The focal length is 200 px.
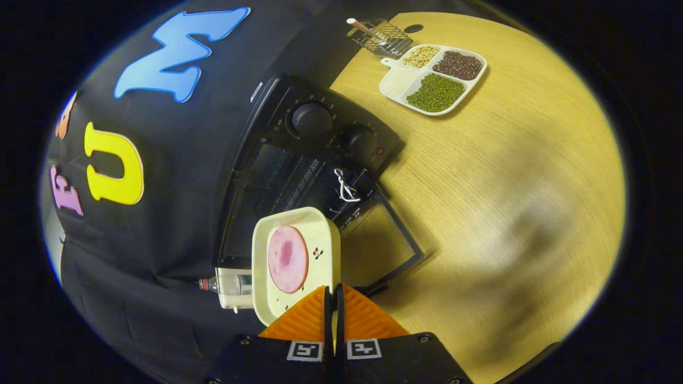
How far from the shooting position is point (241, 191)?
0.704ft

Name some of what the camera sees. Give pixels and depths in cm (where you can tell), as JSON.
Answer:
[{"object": "black electric oven", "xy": [310, 135], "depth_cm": 18.2}, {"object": "cream plate", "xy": [320, 236], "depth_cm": 17.0}, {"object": "wire basket", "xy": [381, 37]}]

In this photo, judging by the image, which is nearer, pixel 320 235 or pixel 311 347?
pixel 311 347

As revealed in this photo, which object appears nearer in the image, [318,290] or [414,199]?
[318,290]

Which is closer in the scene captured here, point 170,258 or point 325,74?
point 325,74

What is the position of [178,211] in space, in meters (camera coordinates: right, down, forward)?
(-0.622, 0.071, 0.551)

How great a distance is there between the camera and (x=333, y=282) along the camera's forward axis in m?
0.13

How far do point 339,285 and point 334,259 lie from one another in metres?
0.02

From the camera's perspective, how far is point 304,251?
17.5cm

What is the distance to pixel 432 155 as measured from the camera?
0.23 m

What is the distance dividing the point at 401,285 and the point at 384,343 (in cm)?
19.2

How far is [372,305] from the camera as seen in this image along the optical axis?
0.10 metres

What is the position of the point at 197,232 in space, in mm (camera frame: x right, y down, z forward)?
(-600, 177, 635)

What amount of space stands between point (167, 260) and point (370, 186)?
3.335ft

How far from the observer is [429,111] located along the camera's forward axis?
223mm

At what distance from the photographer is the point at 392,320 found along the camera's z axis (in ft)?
0.27

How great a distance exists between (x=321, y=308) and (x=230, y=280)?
437 mm

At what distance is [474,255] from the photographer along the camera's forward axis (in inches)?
6.42
